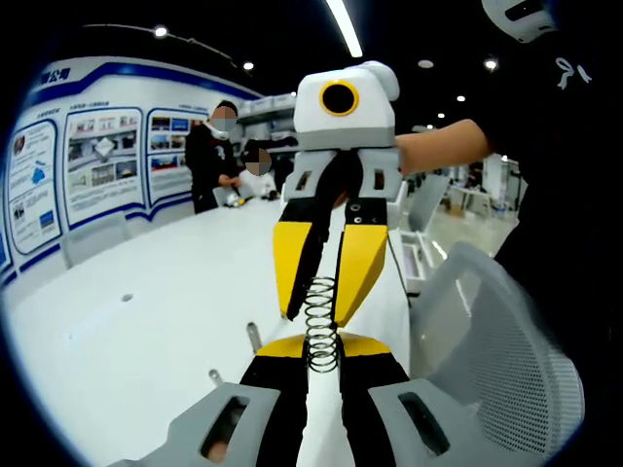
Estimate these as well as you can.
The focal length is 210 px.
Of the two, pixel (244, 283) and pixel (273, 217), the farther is pixel (273, 217).
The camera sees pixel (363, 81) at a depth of 0.108 m.
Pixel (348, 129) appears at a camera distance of 0.134 m.
